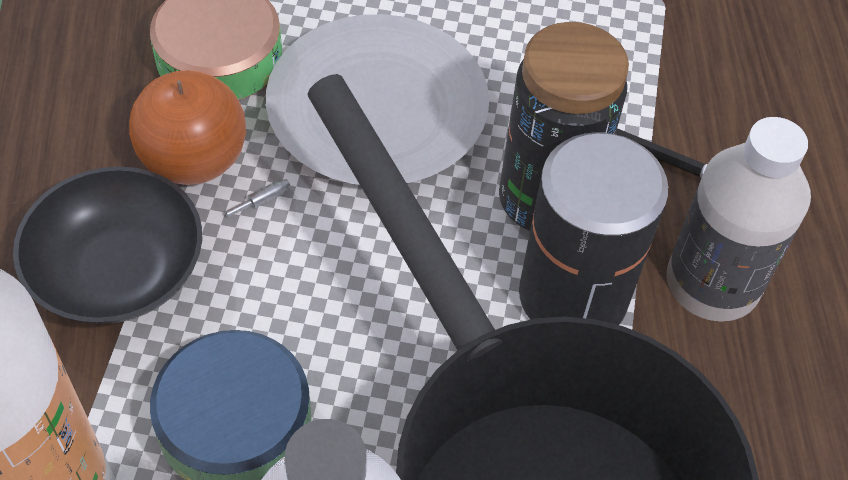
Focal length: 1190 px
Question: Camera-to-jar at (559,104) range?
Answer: Approx. 639mm

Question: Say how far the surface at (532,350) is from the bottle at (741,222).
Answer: Approx. 131mm

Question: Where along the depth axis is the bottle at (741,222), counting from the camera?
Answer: Approx. 635mm

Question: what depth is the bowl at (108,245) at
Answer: Approx. 723mm

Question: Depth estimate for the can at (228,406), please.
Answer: Approx. 633mm

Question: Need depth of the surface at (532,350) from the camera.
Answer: Approx. 622mm

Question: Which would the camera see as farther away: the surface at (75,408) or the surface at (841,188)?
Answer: The surface at (841,188)

